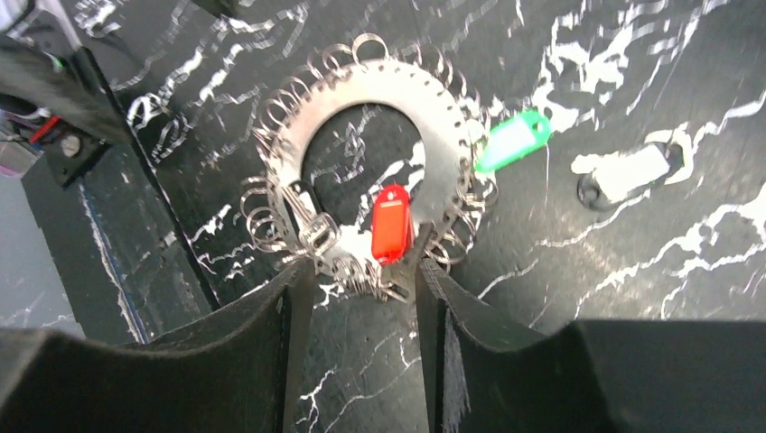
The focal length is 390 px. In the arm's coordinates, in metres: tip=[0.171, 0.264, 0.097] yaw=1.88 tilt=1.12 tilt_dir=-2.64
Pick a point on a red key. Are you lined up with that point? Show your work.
Red key: pixel (391, 236)
Going straight down, the gripper lands at: (421, 279)
Gap right in the picture ≈ -0.012 m
Gap up in the picture ≈ 0.024 m
Picture right, in the arm's axes = (cos(yaw), sin(yaw)) = (cos(1.88), sin(1.88)) = (-0.304, 0.953)
Picture up, in the arm's axes = (-sin(yaw), cos(yaw)) = (-0.953, -0.304)
Move = gap right × picture right + gap up × picture up = -0.012 × (-0.304, 0.953) + 0.024 × (-0.953, -0.304) = (-0.019, -0.019) m
Goal = tip + move = (0.171, 0.264) + (-0.019, -0.019) = (0.152, 0.245) m
Length of the move = √((-0.019)² + (-0.019)²) = 0.027 m
Lined up (within 0.02 m)? 0.027 ≥ 0.02, so no
